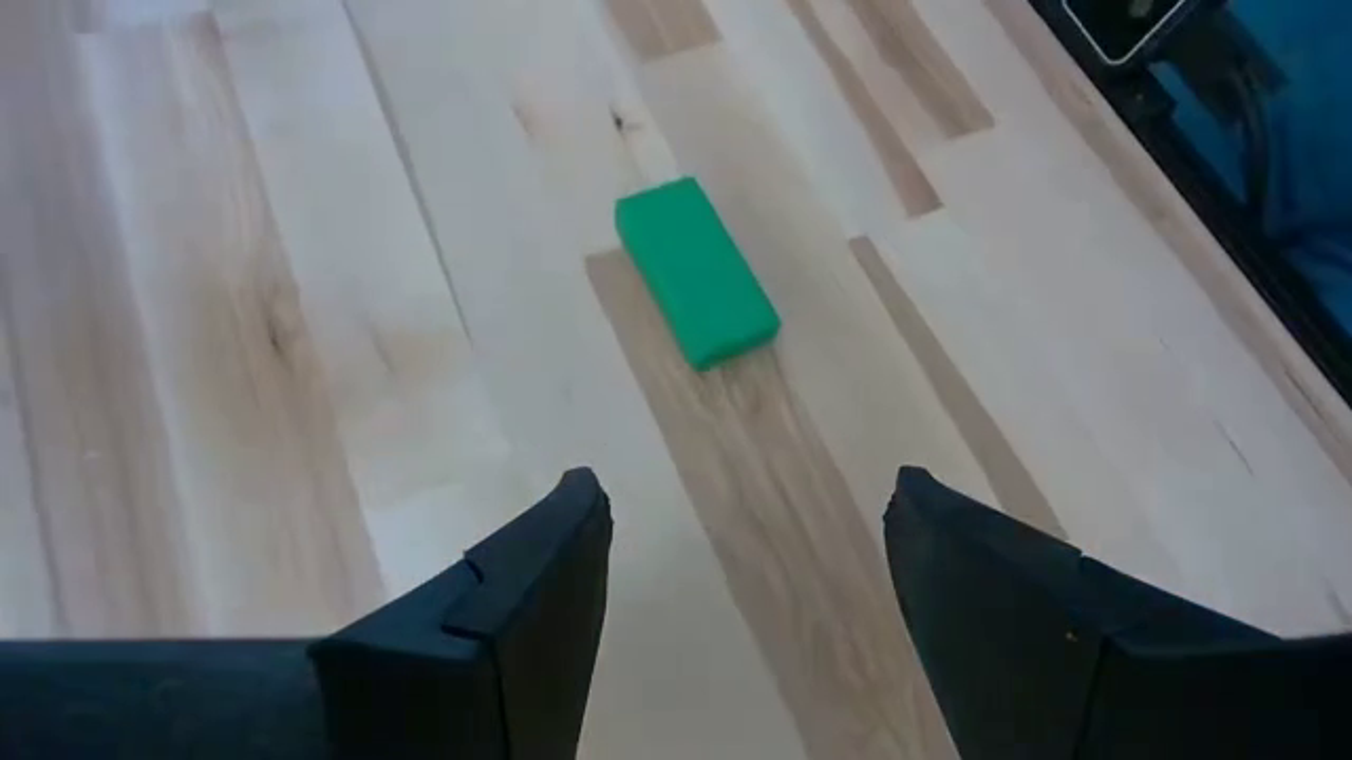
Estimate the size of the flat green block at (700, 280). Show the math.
Actual size ~ 6.4 cm
Edges: (648, 188), (741, 354)
Apparent size = sqrt((741 - 648)**2 + (354 - 188)**2) = 190 px
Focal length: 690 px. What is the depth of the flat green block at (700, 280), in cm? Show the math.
Distance from the camera = focal length * actual size / apparent size = 690 * 6.4 / 190 = 23.2 cm
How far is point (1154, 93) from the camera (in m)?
0.274
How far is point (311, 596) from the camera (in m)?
0.181
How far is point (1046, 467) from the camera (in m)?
0.219
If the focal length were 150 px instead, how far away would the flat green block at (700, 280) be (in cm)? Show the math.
Distance from the camera = focal length * actual size / apparent size = 150 * 6.4 / 190 = 5.1 cm
